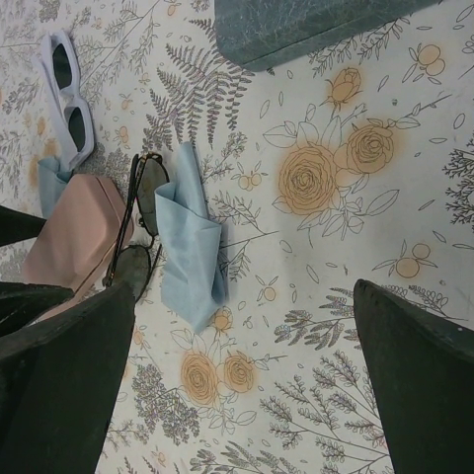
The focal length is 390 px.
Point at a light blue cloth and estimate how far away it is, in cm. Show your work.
Pixel: (194, 288)
Edges: (183, 143), (195, 330)
Size in the image = sqrt((195 - 183)^2 + (330 - 143)^2) = 187 px
Physical size: about 13.8 cm
Distance from the camera = focal length * physical size / size in the image = 390 * 13.8 / 187 = 28.8 cm
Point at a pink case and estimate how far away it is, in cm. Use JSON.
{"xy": [70, 254], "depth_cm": 35.2}
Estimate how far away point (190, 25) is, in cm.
29.3
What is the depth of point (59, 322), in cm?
10.0
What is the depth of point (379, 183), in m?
0.208
